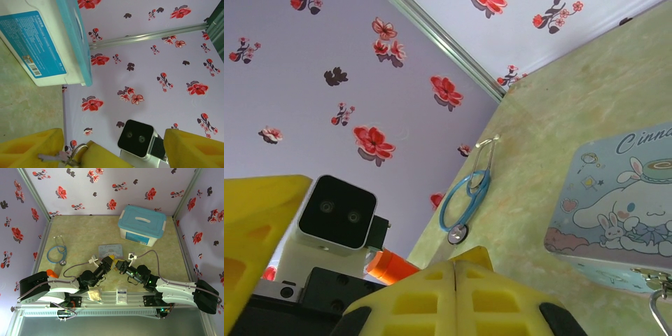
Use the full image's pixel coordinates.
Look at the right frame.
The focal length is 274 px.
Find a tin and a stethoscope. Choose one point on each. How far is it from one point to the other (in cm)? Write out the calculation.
Tin: at (616, 203), depth ≈ 22.0 cm
Stethoscope: at (466, 203), depth ≈ 59.4 cm
Difference in the image plane ≈ 11.1 cm
Depth difference = 59.4 - 22.0 = 37.4 cm
Distance = sqrt(difference in the image plane^2 + depth difference^2) = sqrt(11.1^2 + 37.4^2) = 39.0 cm
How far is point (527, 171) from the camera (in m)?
0.484
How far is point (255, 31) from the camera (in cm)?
62.3
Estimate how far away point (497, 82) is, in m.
0.881
